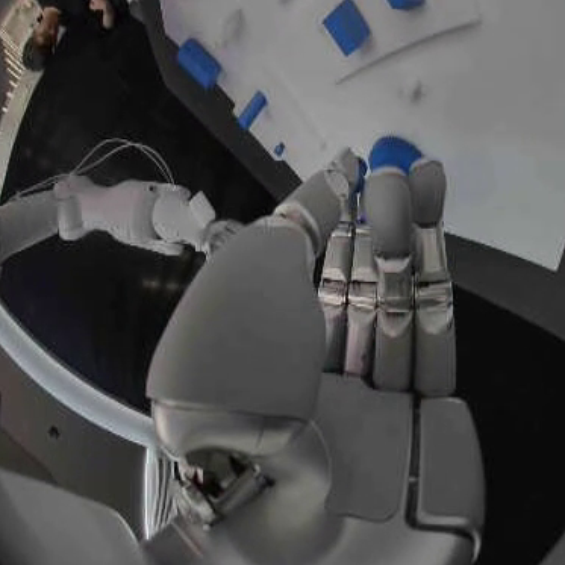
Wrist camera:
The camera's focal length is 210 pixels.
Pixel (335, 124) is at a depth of 17.3 cm.
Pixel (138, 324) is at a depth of 124.4 cm.
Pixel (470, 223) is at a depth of 13.4 cm.
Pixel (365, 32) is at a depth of 7.0 cm.
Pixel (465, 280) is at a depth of 22.4 cm.
